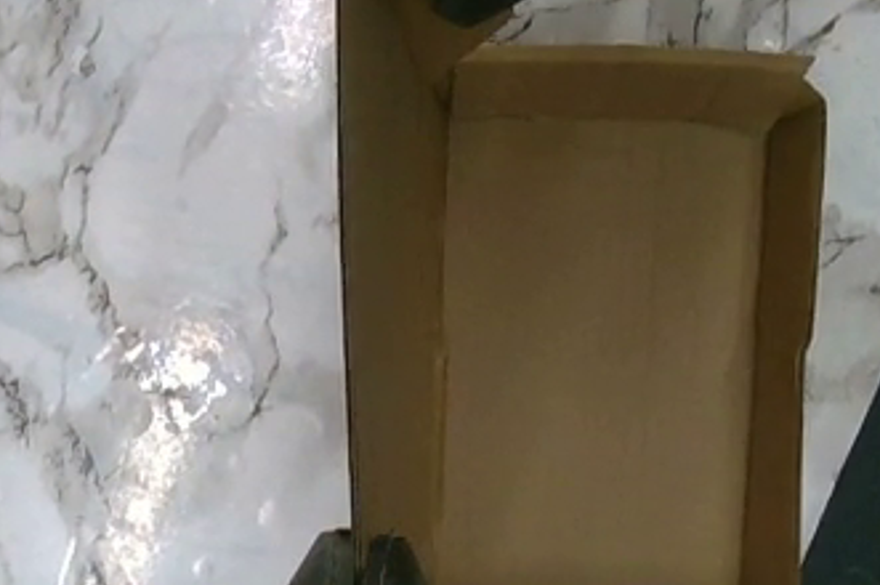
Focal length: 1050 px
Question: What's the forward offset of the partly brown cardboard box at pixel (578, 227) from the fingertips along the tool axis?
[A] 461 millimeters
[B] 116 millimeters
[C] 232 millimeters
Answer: B

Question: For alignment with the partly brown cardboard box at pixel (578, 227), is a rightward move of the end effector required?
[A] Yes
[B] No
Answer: A

